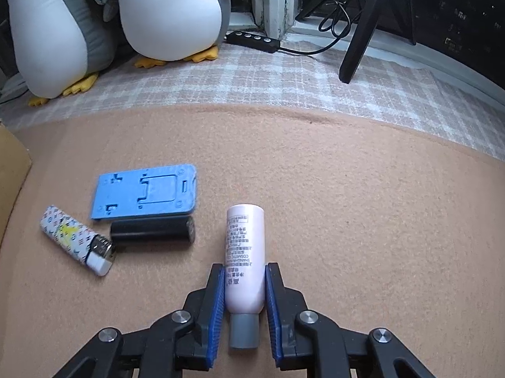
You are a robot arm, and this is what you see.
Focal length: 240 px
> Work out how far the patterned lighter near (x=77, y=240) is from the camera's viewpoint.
13.3 cm
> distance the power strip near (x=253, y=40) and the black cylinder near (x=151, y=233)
24.9 cm
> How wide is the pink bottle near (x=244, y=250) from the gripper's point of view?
1.9 cm
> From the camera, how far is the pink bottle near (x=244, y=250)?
11.5 cm
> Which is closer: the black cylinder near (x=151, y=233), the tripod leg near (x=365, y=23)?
the black cylinder
